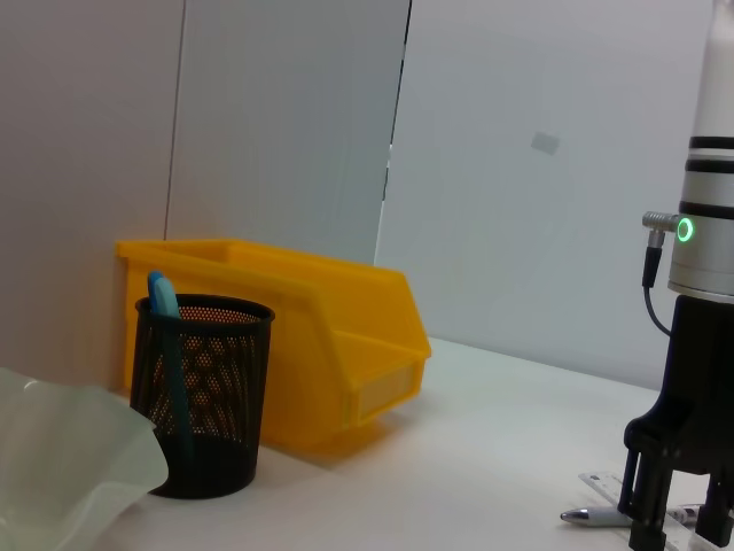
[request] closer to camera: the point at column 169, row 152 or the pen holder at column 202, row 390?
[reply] The pen holder at column 202, row 390
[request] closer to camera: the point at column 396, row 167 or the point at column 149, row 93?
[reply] The point at column 149, row 93
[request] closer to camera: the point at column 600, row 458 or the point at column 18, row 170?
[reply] The point at column 18, row 170
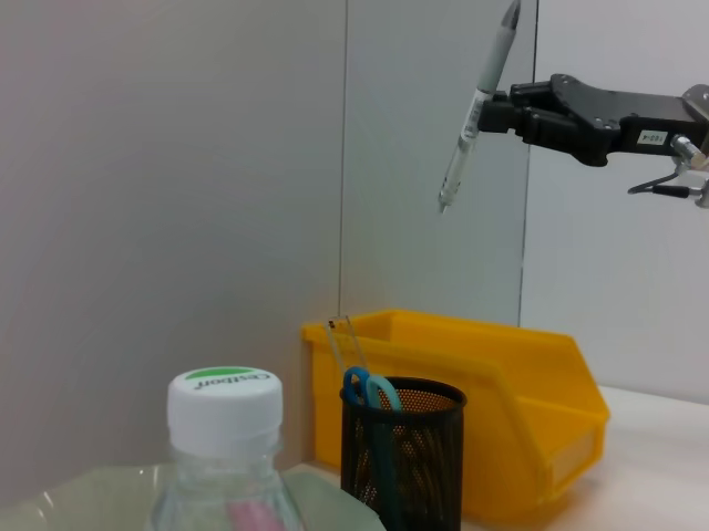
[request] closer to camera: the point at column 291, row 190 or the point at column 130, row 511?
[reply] The point at column 130, row 511
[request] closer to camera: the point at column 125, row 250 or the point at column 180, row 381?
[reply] The point at column 180, row 381
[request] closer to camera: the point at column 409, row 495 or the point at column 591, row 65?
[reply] The point at column 409, row 495
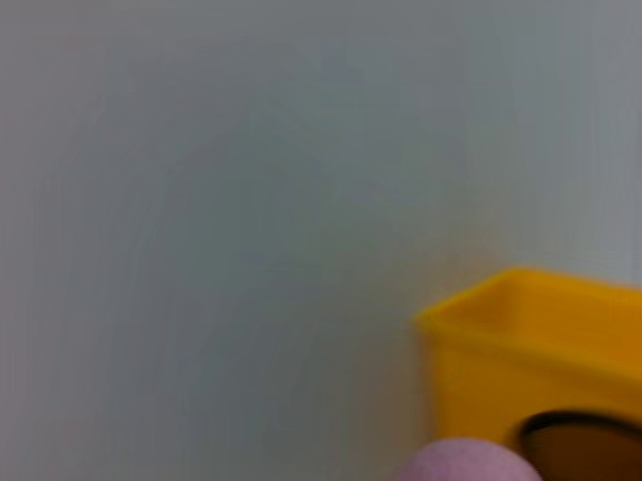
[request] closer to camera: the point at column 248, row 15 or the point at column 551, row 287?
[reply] The point at column 248, row 15
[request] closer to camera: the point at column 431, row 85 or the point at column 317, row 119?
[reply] The point at column 317, row 119
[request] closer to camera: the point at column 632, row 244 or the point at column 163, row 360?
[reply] The point at column 163, row 360
